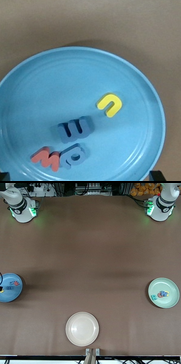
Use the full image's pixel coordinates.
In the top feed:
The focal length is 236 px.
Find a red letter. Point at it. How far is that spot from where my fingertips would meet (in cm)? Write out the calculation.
Where the fingertips would meet: at (80, 174), depth ≈ 16.4 cm
Red letter: at (45, 157), depth ≈ 28.2 cm
Ahead = object depth - fingertip depth = 28.2 - 16.4 = 11.8 cm
Right of the fingertips ≈ -5.0 cm
Down from the fingertips ≈ 2.3 cm
Straight-line distance = √(ahead² + right² + down²) = √(11.8² + (-5.0)² + 2.3²) = 13.0 cm
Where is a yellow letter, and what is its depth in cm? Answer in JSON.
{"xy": [117, 103], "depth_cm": 26.3}
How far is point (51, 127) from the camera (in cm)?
27.7
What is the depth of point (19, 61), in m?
0.255
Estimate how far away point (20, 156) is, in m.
0.281
